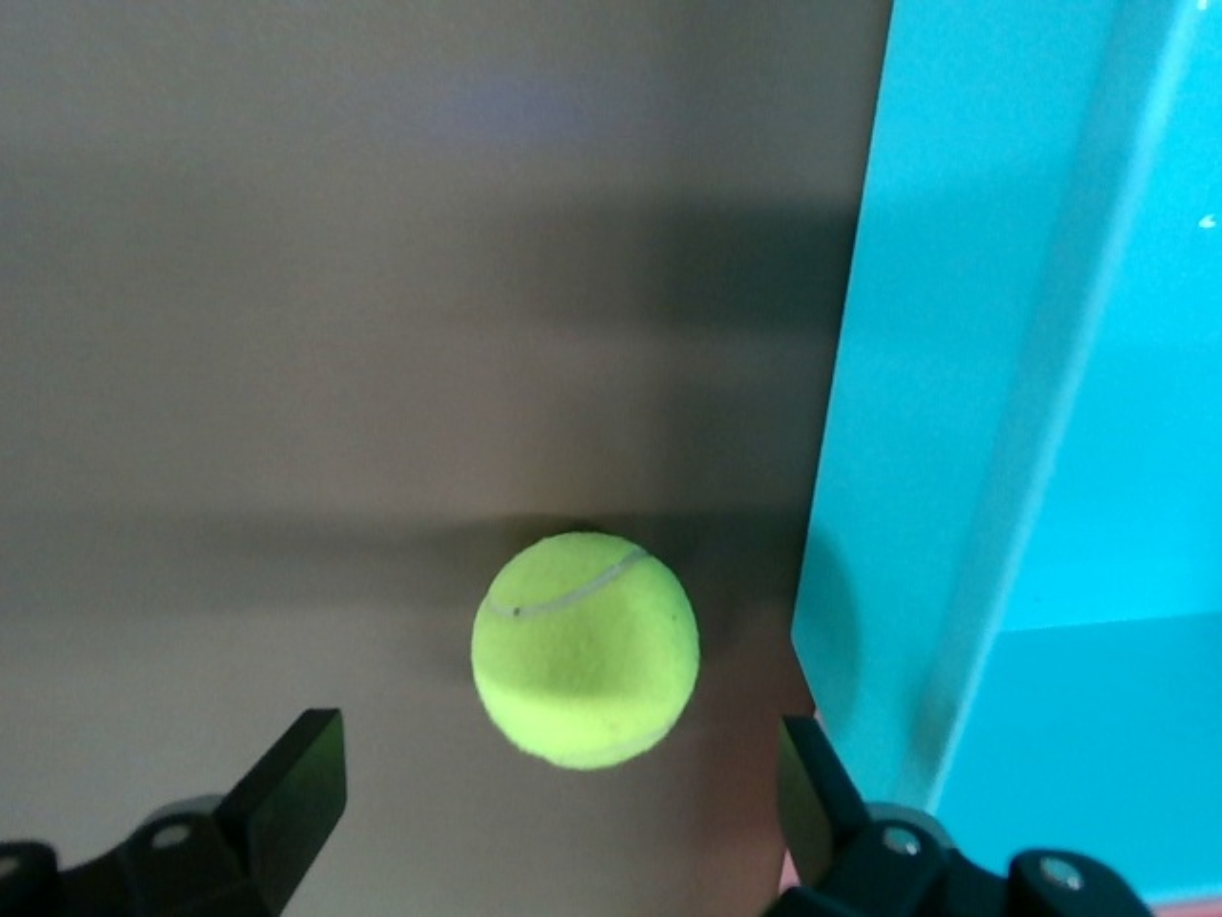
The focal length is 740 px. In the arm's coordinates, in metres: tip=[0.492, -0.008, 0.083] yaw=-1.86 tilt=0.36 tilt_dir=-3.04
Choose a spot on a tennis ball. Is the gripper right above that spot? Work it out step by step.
Tennis ball: at (583, 639)
Spot straight below the gripper: (552, 620)
Offset right in the picture ≈ 0.007 m
Offset up in the picture ≈ -0.004 m
Picture right, in the arm's axes = (cos(yaw), sin(yaw)) = (cos(-1.86), sin(-1.86)) = (-0.285, -0.958)
Picture up, in the arm's axes = (-sin(yaw), cos(yaw)) = (0.958, -0.285)
Move = offset right · picture right + offset up · picture up = 0.007 · (-0.285, -0.958) + (-0.004) · (0.958, -0.285) = (-0.006, -0.006) m
Target = tip + move = (0.492, -0.008) + (-0.006, -0.006) = (0.486, -0.014) m
Length of the move = √((-0.006)² + (-0.006)²) = 0.008 m
Lined up (within 0.02 m)? 0.008 < 0.02, so yes
